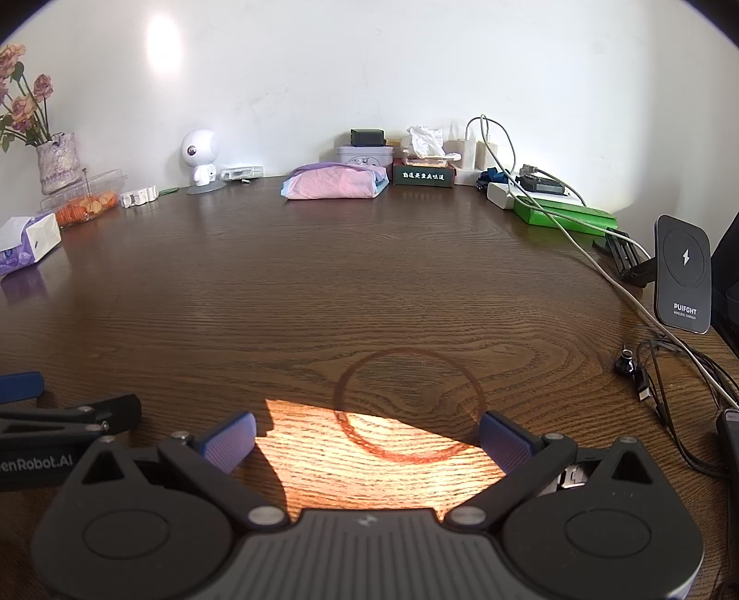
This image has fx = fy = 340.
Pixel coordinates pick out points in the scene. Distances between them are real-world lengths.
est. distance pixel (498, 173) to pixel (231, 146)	0.55 m
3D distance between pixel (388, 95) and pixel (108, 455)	0.70 m
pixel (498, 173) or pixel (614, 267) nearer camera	Pixel (614, 267)
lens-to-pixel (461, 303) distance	0.25 m
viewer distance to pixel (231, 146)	0.63 m
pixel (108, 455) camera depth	0.07 m
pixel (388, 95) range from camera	0.55 m
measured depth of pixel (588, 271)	0.30 m
